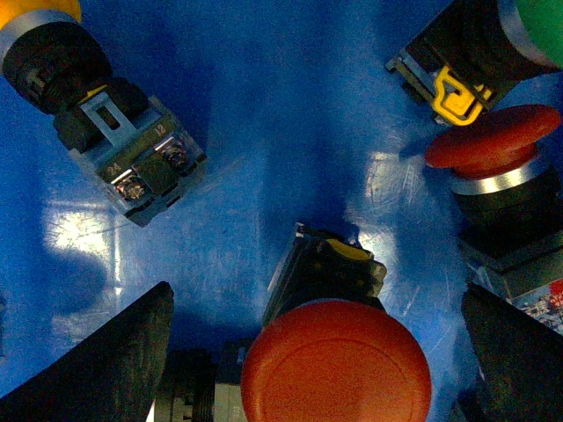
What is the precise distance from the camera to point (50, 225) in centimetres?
13.7

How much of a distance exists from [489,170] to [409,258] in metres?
0.046

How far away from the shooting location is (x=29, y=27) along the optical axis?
9.7 cm

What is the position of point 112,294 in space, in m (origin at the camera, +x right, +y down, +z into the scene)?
(-0.068, 0.032, 0.141)

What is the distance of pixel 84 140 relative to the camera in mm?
95

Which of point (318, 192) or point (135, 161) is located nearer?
point (135, 161)

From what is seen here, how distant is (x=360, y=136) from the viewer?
131mm

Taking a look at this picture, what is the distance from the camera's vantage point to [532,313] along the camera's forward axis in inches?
4.42

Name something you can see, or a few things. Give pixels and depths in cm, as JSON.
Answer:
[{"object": "red cap", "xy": [336, 364], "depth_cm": 6.5}]

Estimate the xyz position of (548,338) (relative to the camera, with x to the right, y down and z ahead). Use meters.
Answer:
(0.057, 0.026, 0.074)

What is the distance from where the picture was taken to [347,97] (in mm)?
129

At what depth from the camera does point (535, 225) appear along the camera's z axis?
10.8cm

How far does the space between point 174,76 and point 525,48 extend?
4.24 inches

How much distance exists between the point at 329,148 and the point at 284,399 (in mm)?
91

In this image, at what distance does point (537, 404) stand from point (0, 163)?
0.183 m

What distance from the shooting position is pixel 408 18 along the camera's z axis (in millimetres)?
125
